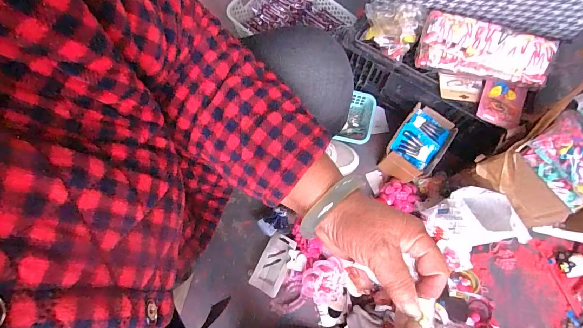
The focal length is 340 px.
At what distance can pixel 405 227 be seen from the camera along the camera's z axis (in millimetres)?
273

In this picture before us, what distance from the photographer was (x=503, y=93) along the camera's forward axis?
655 millimetres

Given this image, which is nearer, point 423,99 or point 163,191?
point 163,191

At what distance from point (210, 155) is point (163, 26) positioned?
0.369ft

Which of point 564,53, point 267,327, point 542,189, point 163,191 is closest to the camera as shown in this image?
point 163,191

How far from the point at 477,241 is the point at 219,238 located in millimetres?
549

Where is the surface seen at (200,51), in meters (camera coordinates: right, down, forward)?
(-0.080, -0.098, 0.295)

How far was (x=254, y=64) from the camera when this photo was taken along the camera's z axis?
12.41 inches

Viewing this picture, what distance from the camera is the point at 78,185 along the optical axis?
0.176 meters

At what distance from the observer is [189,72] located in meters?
0.294

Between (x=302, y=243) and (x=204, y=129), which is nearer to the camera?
(x=204, y=129)

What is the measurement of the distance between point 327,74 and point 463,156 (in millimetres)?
550

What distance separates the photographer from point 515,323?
28.74 inches

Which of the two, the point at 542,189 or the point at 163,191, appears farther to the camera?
the point at 542,189

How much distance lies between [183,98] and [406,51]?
1.753 feet

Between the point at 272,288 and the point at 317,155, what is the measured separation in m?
0.513

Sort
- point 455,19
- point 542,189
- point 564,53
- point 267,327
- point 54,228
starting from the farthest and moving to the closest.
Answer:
point 564,53 > point 267,327 > point 455,19 > point 542,189 > point 54,228

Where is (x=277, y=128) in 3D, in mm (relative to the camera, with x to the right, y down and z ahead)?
(-12, -31, 288)

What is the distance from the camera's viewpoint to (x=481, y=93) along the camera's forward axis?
25.88 inches

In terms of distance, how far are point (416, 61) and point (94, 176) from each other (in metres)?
0.635

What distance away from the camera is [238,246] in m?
0.771

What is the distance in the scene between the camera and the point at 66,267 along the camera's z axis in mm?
166

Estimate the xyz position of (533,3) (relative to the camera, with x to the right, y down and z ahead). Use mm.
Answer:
(433, -287, 605)
